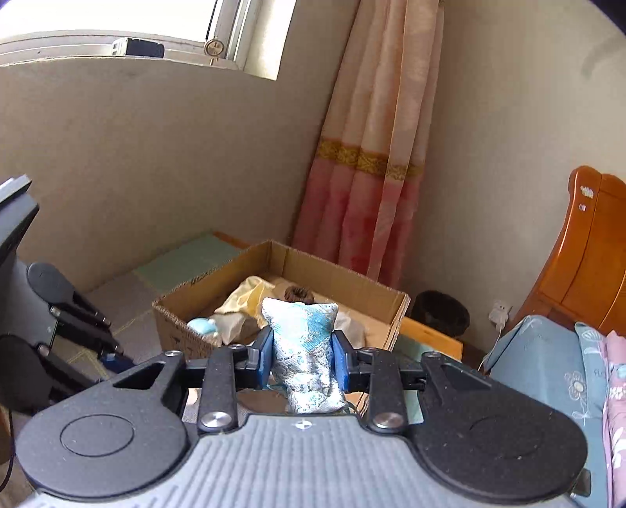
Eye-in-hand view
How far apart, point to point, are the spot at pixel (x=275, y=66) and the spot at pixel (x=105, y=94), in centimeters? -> 41.1 cm
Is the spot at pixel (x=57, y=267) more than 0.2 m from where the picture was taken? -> yes
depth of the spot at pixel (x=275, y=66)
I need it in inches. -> 21.8 in
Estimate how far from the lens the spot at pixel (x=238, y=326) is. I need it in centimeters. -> 34.8 cm
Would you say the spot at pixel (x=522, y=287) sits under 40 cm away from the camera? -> no
